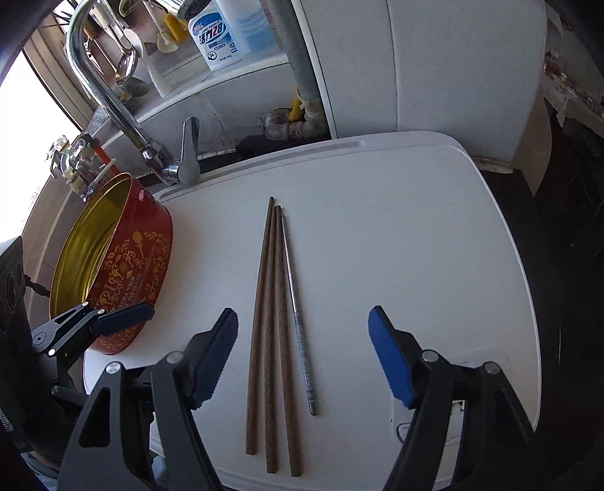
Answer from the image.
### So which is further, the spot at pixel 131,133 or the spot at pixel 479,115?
the spot at pixel 131,133

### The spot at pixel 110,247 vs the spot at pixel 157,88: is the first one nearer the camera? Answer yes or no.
yes

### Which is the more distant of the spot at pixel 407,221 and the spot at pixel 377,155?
the spot at pixel 377,155

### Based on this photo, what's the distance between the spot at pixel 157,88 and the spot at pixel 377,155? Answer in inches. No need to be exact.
19 inches

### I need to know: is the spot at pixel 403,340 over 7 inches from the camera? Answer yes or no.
no

